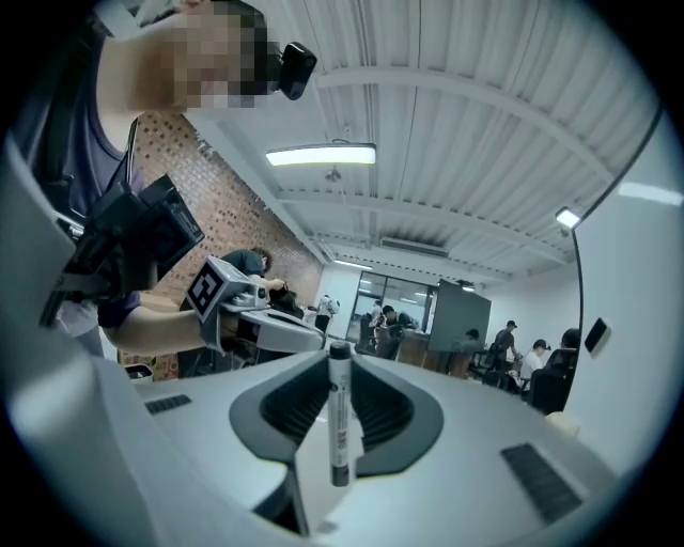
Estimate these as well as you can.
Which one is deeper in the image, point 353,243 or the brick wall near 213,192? point 353,243
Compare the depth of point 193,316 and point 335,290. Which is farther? point 335,290
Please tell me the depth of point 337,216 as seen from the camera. 3.26 m
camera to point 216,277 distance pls 0.16 m
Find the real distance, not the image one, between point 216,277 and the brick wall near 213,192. 2.22 m
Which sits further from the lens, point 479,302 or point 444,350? point 479,302
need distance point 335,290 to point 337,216 2.45 m
